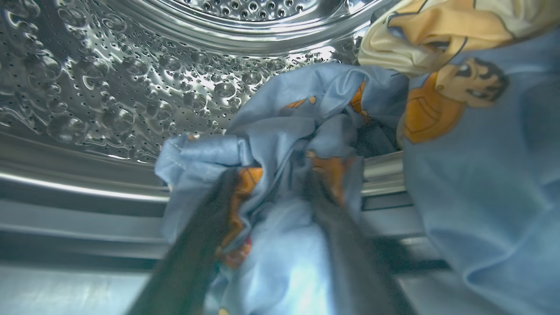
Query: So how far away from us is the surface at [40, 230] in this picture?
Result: The surface at [40, 230] sits about 9.5 cm away.
